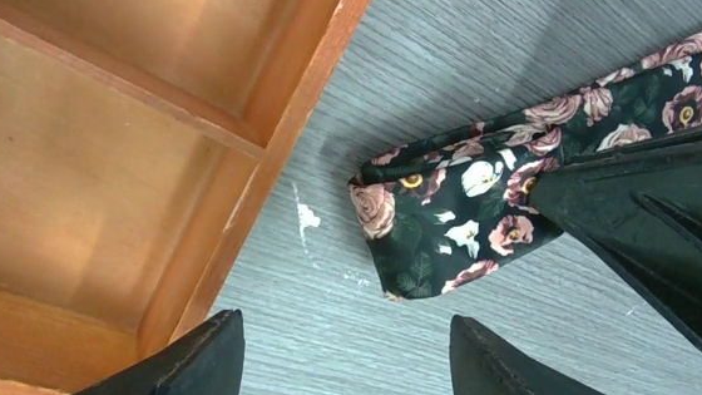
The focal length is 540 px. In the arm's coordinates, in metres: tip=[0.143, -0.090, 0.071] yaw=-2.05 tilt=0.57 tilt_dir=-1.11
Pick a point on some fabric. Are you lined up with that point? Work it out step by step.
Fabric: pixel (451, 220)
Where the gripper would land: (286, 243)
Gap right in the image ≈ 0.046 m
Gap up in the image ≈ 0.017 m
Image right, in the arm's axes = (cos(yaw), sin(yaw)) = (cos(-2.05), sin(-2.05)) = (-0.461, -0.887)
Image up, in the arm's axes = (-sin(yaw), cos(yaw)) = (0.887, -0.461)
Move = gap right * image right + gap up * image up = 0.046 * (-0.461, -0.887) + 0.017 * (0.887, -0.461) = (-0.006, -0.049) m
Goal = tip + move = (0.143, -0.090) + (-0.006, -0.049) = (0.137, -0.139) m
Distance to move = sqrt((-0.006)^2 + (-0.049)^2) = 0.049 m
Lined up (within 0.02 m)? 0.049 >= 0.02, so no
